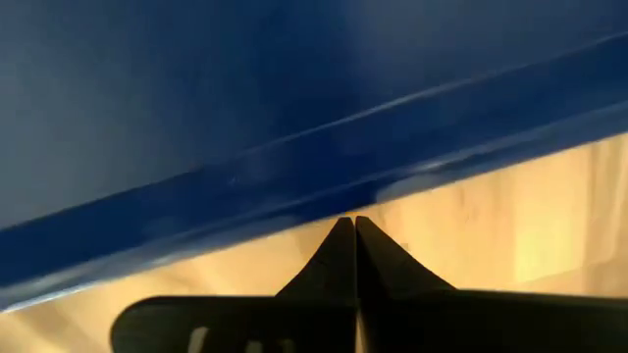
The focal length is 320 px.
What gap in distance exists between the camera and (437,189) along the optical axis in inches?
4.39

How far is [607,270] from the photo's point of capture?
0.136m

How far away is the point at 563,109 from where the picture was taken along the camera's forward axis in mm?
99

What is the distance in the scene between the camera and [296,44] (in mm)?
87

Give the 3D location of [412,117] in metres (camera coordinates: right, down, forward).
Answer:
(0.029, -0.019, 0.098)

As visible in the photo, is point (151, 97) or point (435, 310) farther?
point (151, 97)

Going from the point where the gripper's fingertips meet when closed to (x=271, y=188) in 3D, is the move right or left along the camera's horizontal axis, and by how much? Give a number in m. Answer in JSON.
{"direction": "left", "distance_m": 0.026}

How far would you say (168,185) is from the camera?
10.5 centimetres

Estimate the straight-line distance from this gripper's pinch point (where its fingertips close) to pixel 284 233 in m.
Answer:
0.024

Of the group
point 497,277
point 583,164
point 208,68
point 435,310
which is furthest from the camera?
point 497,277

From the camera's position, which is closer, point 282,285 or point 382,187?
point 382,187

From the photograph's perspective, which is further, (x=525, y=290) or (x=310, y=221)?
(x=525, y=290)

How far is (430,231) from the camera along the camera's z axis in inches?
4.77

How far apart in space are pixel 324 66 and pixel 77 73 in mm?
69

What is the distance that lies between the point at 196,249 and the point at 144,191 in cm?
2.8

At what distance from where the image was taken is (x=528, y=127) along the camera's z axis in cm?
10.2

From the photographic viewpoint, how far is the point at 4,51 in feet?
0.278

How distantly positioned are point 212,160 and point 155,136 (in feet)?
0.060

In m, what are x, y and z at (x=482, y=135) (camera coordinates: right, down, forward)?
(0.053, -0.014, 0.102)

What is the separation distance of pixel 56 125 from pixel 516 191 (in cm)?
15.3

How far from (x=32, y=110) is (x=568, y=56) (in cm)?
15.8

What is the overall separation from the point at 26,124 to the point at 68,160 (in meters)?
0.014

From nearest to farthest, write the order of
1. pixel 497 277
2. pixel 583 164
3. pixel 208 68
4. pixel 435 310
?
1. pixel 435 310
2. pixel 208 68
3. pixel 583 164
4. pixel 497 277

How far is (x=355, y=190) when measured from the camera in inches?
4.26

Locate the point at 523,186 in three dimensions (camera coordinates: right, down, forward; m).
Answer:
(0.073, 0.003, 0.113)

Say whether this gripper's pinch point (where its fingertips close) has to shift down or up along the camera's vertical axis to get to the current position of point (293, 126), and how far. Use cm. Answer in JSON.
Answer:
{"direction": "up", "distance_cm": 3.5}

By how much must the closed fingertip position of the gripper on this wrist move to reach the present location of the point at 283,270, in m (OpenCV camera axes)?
(-0.024, 0.017, 0.016)
